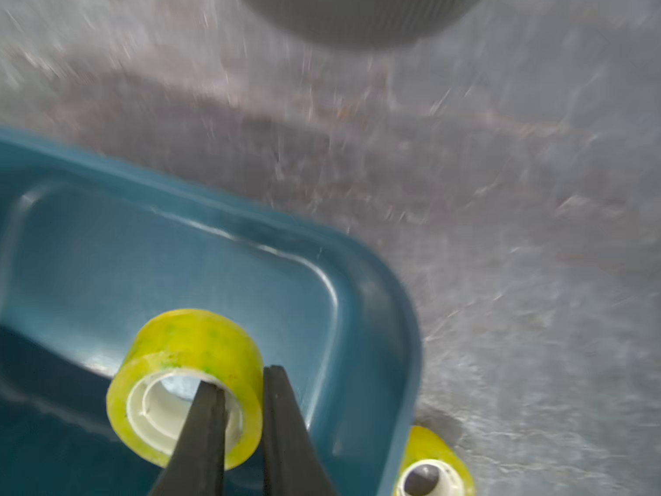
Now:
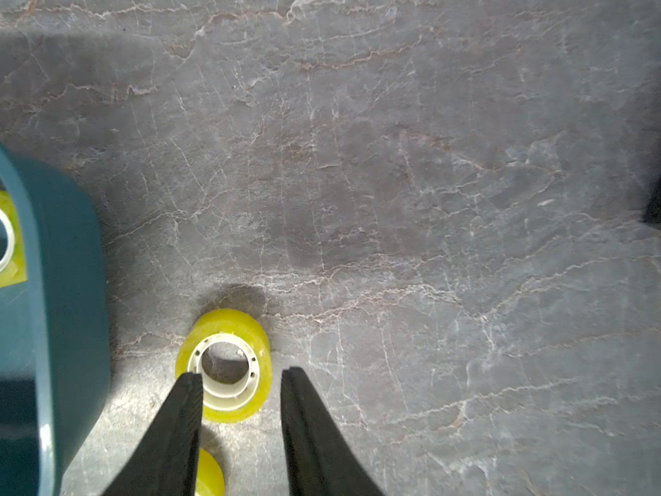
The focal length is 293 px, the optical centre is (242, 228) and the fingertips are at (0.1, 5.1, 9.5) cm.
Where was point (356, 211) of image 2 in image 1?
[566, 390]
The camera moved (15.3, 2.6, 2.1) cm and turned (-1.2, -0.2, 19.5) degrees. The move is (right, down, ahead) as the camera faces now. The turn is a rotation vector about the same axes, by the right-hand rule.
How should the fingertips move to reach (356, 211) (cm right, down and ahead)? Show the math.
Match in image 1: (566, 390)
Lens distortion: small
Corrected for the turn = (566, 390) rotated by (1.2, 0.2, -19.5) degrees = (600, 266)
Parallax in x = 600 - 356 = 244 px
Pixels from centre = 600 - 242 = 358 px
Depth = (focal length * move right - pixels from centre * move ahead) / parallax = (293 * 15.3 - 358 * 2.1) / 244 = (4482.9 - 751.8) / 244 = 3731.1 / 244 = 15.3 cm
Right of the camera = (x - centre x) * depth / focal length = (356 - 242) * 15.3 / 293 = 6.0 cm
Down from the camera = (y - centre y) * depth / focal length = (211 - 228) * 15.3 / 293 = -0.9 cm
From the fingertips = (right, down, depth) - fingertips = (6.0, -0.9, 15.3) - (0.1, 5.1, 9.5) = (5.9, -6.0, 5.8) cm
Would the fingertips close on that exact spot? no
